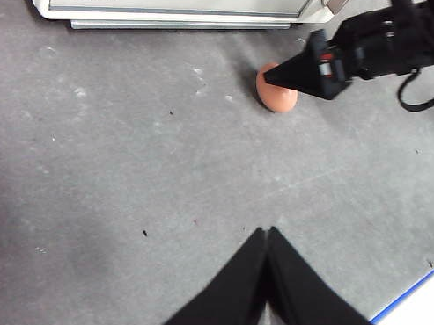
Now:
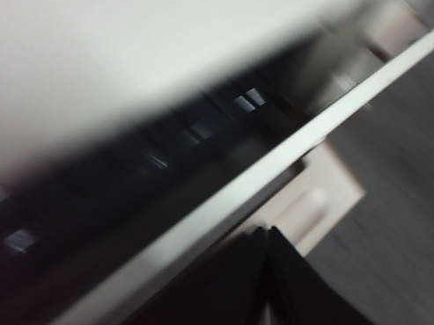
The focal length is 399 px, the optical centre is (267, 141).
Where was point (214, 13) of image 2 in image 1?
out of view
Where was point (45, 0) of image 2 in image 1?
out of view
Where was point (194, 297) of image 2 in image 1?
on the gripper
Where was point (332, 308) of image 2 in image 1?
on the gripper
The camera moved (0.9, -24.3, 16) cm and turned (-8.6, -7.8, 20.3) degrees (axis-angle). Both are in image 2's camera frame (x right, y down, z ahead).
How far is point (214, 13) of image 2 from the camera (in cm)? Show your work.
In image 1: out of view, so can't triangulate
Depth ≈ 12.9 cm
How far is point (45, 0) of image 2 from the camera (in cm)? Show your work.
In image 1: out of view, so can't triangulate
Depth ≈ 11.8 cm
